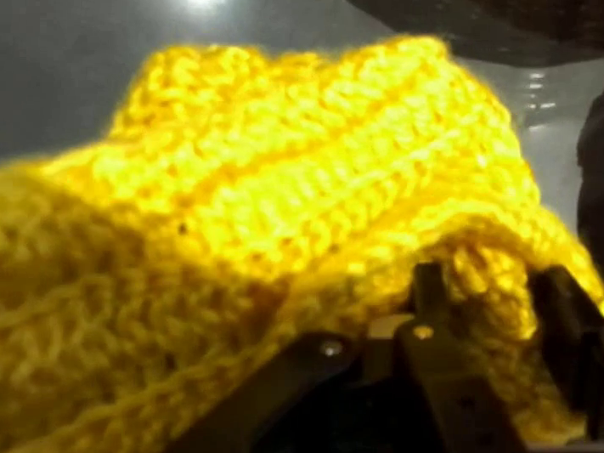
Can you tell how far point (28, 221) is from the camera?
13.1 centimetres
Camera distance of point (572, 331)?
13.3 centimetres
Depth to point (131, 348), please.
13.0 centimetres
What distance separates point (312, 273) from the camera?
13.8 centimetres
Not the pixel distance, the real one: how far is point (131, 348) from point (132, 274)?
1.5 centimetres
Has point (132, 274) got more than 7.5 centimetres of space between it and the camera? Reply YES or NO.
YES
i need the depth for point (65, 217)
13.3 centimetres
